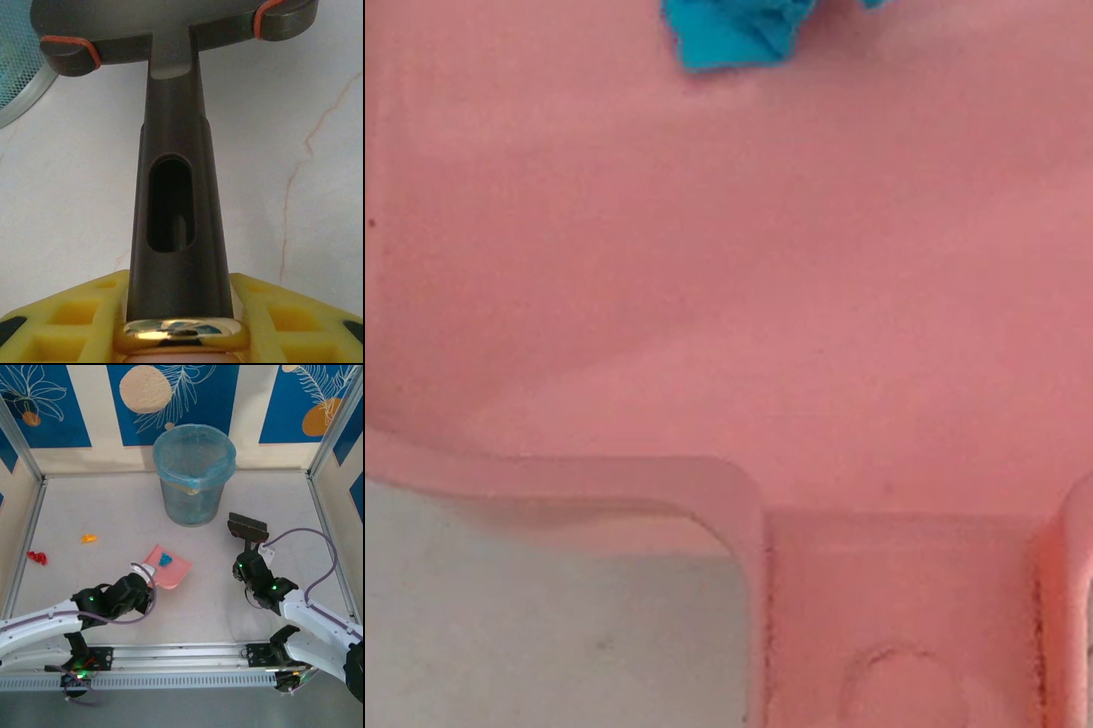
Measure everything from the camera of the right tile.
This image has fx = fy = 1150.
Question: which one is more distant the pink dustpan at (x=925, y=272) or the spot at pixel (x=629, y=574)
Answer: spot at pixel (x=629, y=574)

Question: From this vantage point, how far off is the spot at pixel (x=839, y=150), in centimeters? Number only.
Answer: 14.6

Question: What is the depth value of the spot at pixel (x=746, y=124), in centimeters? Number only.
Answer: 14.8

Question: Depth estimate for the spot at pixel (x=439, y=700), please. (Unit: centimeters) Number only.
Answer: 19.9

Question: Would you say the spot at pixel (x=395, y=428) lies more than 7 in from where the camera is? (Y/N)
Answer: N

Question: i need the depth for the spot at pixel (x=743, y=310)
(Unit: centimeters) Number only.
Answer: 14.0

